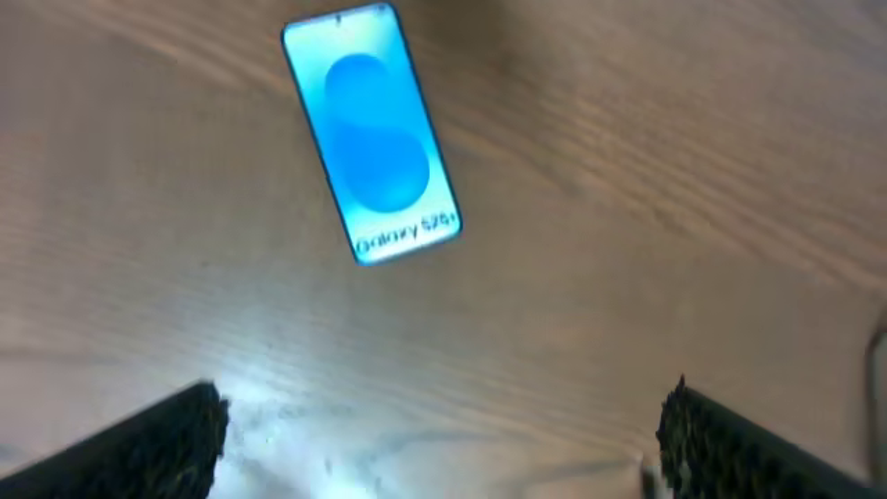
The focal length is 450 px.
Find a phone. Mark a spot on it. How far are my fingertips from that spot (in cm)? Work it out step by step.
Where the fingertips would meet: at (442, 409), depth ≈ 9.5 cm
Phone: at (347, 50), depth ≈ 28.2 cm
Forward = object depth - fingertip depth = 28.2 - 9.5 = 18.7 cm
Right of the fingertips ≈ -6.2 cm
Down from the fingertips ≈ -15.9 cm
Total distance = sqrt(forward^2 + right^2 + down^2) = sqrt(18.7^2 + (-6.2)^2 + (-15.9)^2) = 25.3 cm
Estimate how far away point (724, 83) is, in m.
0.356
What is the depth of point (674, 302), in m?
0.349
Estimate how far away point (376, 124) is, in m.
0.287
